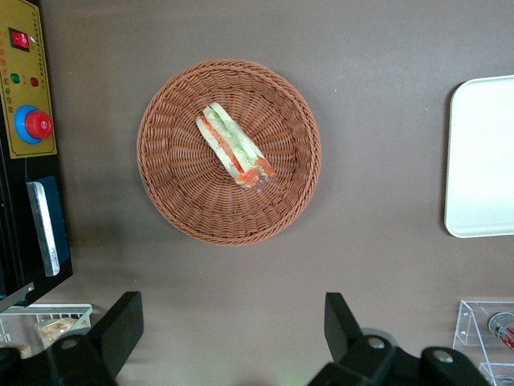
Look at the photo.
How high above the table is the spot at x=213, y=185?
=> 0.015 meters.
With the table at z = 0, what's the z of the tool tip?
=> 0.396 meters.
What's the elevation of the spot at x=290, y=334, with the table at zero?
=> 0.000 meters.
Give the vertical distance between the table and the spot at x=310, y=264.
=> 0.000 meters.
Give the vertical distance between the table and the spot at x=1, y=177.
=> 0.142 meters.
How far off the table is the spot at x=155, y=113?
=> 0.046 meters.
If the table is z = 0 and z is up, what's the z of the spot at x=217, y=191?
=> 0.016 meters.
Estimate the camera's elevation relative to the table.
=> 0.540 meters.
